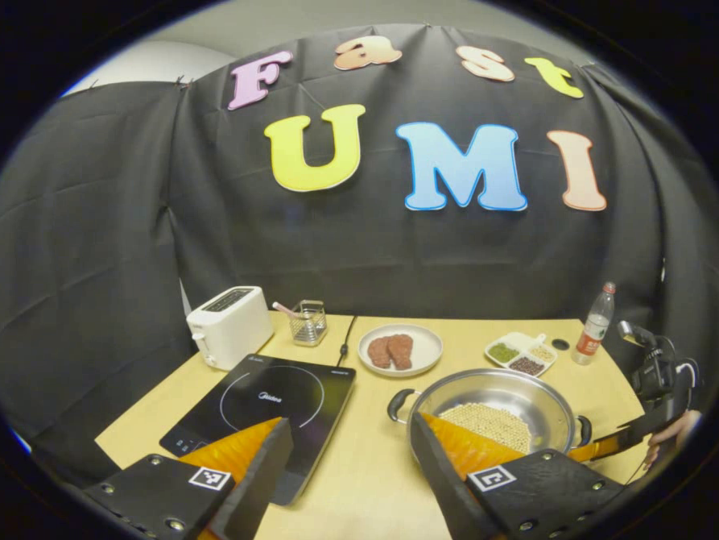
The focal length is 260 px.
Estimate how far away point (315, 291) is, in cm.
89.4
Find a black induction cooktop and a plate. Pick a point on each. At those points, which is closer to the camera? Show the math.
Black induction cooktop: at (272, 388), depth: about 47.8 cm
Plate: at (426, 353), depth: about 62.0 cm
Compare the depths: 47.8 < 62.0
Closer to the camera: black induction cooktop
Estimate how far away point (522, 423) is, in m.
0.34
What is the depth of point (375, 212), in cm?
73.3
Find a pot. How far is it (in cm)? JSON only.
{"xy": [508, 389], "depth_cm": 40.9}
